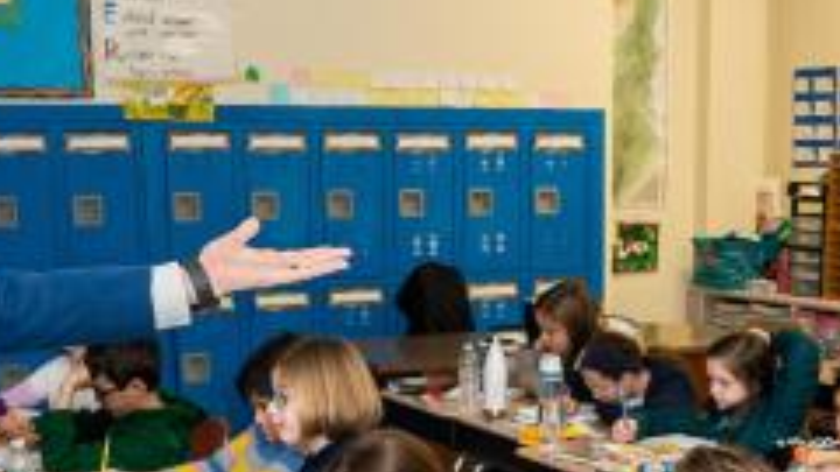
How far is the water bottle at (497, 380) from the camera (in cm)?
606.2
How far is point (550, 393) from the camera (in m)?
5.83
